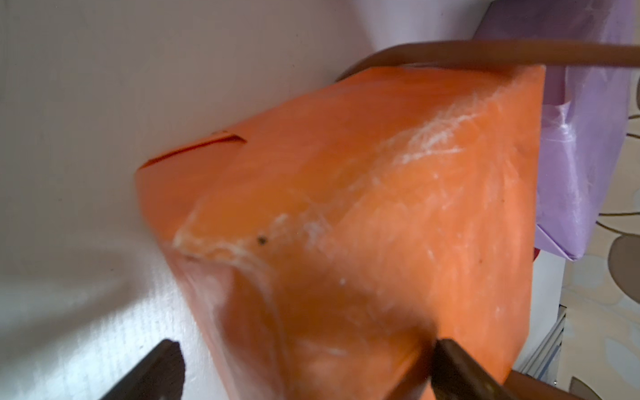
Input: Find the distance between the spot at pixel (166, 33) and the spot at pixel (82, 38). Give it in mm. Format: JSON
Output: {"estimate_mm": 24}
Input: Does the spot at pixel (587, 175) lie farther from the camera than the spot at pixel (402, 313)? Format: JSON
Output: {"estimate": true}
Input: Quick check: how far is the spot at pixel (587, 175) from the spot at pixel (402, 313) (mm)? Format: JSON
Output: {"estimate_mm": 180}
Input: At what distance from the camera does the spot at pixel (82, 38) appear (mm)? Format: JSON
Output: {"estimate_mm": 85}
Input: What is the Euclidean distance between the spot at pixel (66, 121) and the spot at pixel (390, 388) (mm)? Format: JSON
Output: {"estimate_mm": 115}
